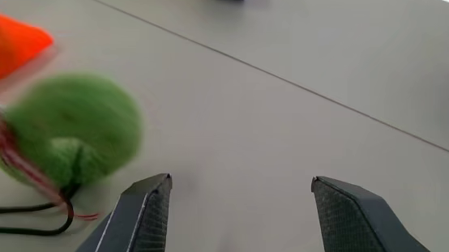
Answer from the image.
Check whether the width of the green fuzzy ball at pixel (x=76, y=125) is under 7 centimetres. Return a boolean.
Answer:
True
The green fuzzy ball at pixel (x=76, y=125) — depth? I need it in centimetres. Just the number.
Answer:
13.8
